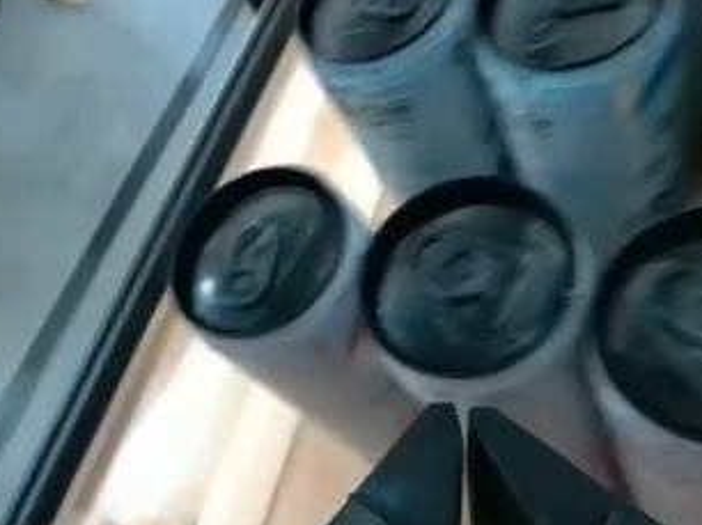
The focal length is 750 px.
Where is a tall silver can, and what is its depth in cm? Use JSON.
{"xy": [274, 244], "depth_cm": 20.1}
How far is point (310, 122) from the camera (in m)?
0.51
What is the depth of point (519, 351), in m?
0.16
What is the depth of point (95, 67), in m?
2.19
